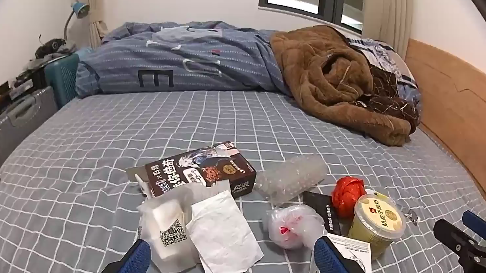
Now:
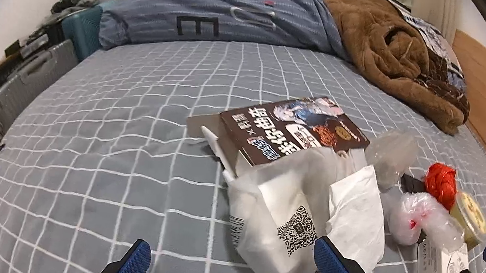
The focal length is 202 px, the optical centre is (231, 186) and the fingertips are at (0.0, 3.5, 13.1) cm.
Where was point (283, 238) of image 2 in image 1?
[161, 236]
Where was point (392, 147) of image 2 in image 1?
[283, 172]
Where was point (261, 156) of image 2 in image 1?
[160, 192]
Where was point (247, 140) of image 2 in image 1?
[155, 182]
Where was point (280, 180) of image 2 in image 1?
[166, 205]
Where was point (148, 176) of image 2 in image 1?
[104, 207]
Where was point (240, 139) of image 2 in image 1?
[152, 182]
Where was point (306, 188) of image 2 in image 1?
[183, 209]
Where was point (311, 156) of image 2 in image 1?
[184, 189]
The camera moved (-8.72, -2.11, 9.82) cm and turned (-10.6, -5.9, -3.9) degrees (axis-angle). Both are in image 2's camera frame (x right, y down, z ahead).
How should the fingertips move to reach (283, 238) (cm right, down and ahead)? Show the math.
Match in image 1: (161, 236)
Lens distortion: too large to triangulate
Depth ≈ 12.0 cm
Right of the camera ≈ 3.2 cm
Down from the camera ≈ 3.2 cm
From the fingertips = (right, down, depth) - fingertips = (3.2, 3.2, 12.0) - (0.0, 3.5, 13.1) = (3.2, -0.3, -1.1) cm
Is that point where the fingertips would close? maybe
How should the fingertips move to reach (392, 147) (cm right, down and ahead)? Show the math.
Match in image 1: (283, 172)
Lens distortion: too large to triangulate
Depth ≈ 19.8 cm
Right of the camera ≈ 20.9 cm
Down from the camera ≈ -5.1 cm
From the fingertips = (right, down, depth) - fingertips = (20.9, -5.1, 19.8) - (0.0, 3.5, 13.1) = (20.9, -8.6, 6.7) cm
Is that point where the fingertips would close? no
